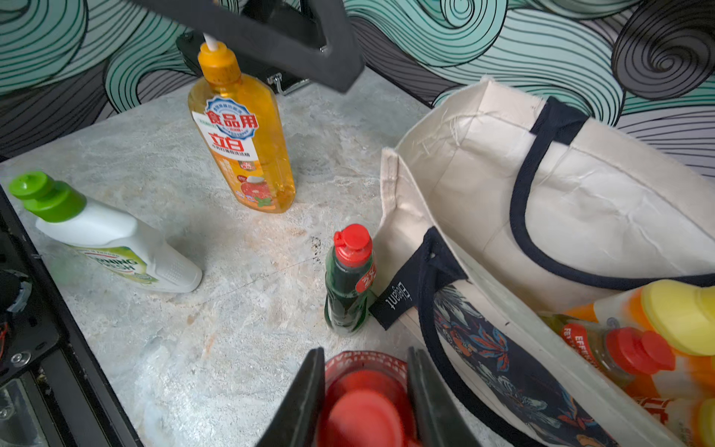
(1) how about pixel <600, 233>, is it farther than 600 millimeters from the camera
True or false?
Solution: false
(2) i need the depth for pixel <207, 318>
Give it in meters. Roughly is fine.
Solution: Relative to the camera, pixel <207, 318> sits at a depth of 0.34 meters.
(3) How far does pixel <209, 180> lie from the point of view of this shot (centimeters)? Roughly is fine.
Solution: The camera sees pixel <209, 180> at a depth of 44 centimeters.
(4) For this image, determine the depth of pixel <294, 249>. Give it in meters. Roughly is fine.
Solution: Pixel <294, 249> is at a depth of 0.40 meters.
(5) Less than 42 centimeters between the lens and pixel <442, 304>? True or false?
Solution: true
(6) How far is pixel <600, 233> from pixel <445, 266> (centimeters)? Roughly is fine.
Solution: A string stretched from pixel <600, 233> to pixel <445, 266> would measure 21 centimeters.
